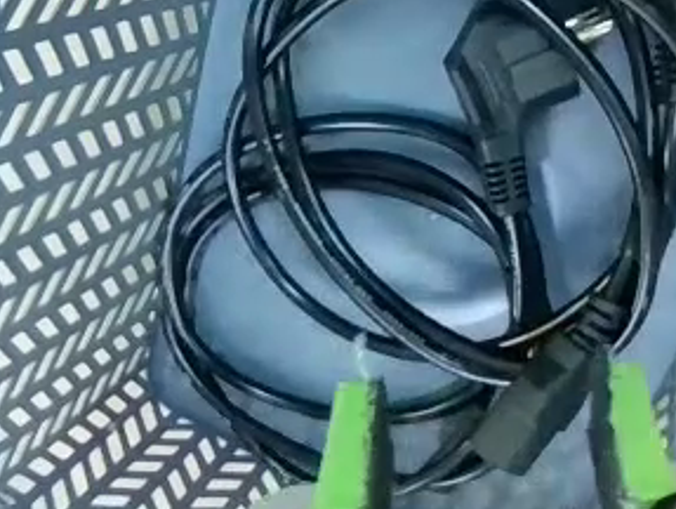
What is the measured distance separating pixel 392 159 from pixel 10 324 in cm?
14.1

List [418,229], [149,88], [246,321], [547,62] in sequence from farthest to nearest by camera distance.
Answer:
1. [246,321]
2. [418,229]
3. [149,88]
4. [547,62]

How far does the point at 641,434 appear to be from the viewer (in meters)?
0.128

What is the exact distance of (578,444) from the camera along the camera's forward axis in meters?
0.317

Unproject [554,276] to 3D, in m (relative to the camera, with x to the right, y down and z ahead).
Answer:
(0.076, 0.009, 0.295)

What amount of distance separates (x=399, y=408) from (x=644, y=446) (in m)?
0.209

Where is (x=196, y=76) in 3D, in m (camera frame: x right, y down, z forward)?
(-0.052, -0.066, 0.310)

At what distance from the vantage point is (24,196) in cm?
24.8

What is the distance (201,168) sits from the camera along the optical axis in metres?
0.319

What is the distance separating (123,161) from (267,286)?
82 mm

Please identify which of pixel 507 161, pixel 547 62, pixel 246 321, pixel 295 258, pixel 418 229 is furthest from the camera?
pixel 246 321

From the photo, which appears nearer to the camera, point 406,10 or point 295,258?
point 406,10

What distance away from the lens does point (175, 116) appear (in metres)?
0.311

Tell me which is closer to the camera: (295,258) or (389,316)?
(389,316)

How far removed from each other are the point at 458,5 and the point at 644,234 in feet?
0.317

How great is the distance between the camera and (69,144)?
25.7 cm

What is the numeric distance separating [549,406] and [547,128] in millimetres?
91

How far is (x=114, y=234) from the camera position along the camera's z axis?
0.307 metres

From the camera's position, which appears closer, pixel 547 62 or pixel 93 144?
pixel 547 62

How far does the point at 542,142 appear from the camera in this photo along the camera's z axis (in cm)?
27.8

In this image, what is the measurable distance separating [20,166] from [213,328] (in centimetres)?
14.0

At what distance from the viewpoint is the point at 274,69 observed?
0.275 meters

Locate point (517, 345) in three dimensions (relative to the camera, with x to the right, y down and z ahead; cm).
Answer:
(5.8, 3.0, 27.1)
